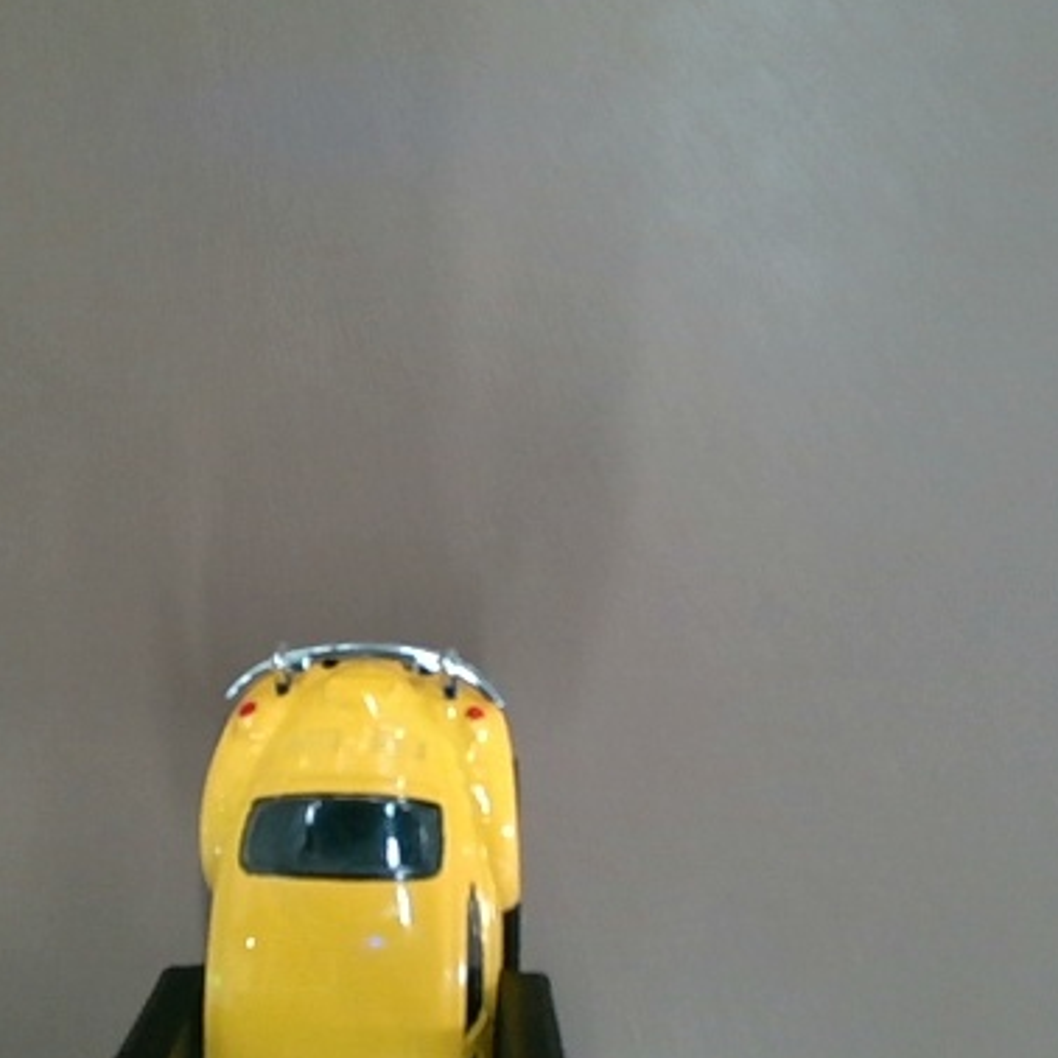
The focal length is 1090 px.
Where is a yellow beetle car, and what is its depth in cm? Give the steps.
Location: (359, 801)
Edge pixels: (208, 975), (496, 975)
Apparent span = 496 - 208 = 288 px
Actual span: about 3.7 cm
Depth = focal length * actual span / apparent span = 1090 * 3.7 / 288 = 14.0 cm
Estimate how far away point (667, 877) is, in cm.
19.4
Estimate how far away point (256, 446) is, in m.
0.187
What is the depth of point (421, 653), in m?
0.182
